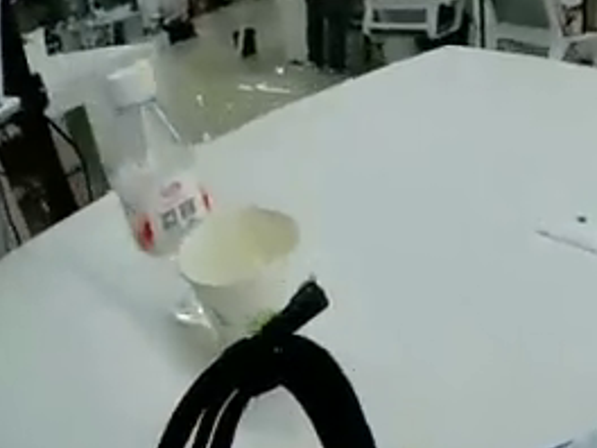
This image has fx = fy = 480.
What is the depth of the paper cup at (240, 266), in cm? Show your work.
Physical span ~ 6.4 cm
Edges: (198, 295), (297, 228)
Span in the image = sqrt((297 - 198)**2 + (295 - 228)**2) = 120 px
Distance = focal length * physical span / span in the image = 480 * 6.4 / 120 = 25.6 cm
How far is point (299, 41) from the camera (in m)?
3.897
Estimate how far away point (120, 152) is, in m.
0.261
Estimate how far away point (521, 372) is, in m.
0.259
